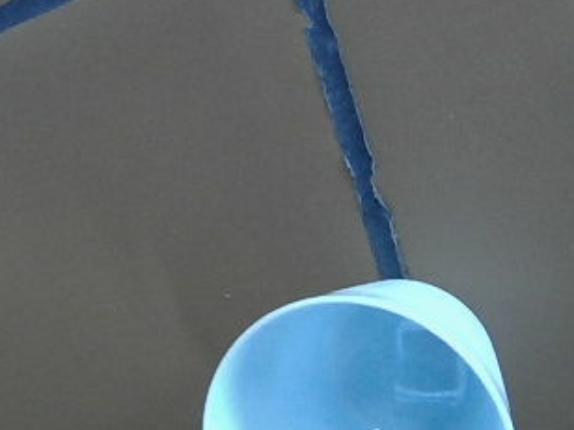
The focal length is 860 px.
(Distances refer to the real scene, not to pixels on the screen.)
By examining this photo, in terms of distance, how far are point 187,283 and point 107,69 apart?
0.276 ft

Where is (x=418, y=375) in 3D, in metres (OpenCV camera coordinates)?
(0.041, 0.050, 0.279)

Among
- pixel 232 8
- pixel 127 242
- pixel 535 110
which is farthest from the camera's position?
pixel 127 242

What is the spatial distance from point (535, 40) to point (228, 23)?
100 mm

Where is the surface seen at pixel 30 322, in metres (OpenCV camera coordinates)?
(-0.101, 0.043, 0.333)

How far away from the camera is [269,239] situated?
0.300 metres

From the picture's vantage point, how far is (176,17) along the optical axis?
0.989 ft

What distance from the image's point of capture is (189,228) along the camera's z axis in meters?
0.309

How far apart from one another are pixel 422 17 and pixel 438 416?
0.126 metres

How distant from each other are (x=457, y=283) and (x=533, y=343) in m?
0.029

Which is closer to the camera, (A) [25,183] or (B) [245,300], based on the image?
(B) [245,300]

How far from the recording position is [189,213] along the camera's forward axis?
12.12 inches

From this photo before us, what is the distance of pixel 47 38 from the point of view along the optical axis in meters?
0.317

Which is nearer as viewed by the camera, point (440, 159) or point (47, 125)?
point (440, 159)

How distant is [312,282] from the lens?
29.7 cm

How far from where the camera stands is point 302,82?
291 millimetres

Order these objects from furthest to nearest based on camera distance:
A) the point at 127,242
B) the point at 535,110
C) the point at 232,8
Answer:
1. the point at 127,242
2. the point at 232,8
3. the point at 535,110

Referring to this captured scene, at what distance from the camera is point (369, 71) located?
28.4 centimetres

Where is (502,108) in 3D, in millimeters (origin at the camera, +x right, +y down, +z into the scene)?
(66, -33, 274)

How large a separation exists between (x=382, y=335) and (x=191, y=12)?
0.129 m

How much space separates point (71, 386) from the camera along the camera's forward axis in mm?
330

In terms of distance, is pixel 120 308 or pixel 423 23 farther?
pixel 120 308

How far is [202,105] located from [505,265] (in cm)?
11.5
